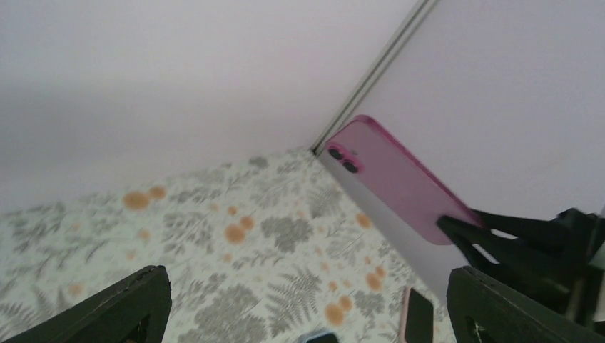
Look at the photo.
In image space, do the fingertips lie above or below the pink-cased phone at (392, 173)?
below
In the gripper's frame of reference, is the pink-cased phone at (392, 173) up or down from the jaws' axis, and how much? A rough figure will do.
down by 0.04 metres
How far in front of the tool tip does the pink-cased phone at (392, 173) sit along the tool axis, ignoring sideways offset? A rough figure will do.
0.15 metres
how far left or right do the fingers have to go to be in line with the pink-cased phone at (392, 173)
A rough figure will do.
right by 0.07 metres
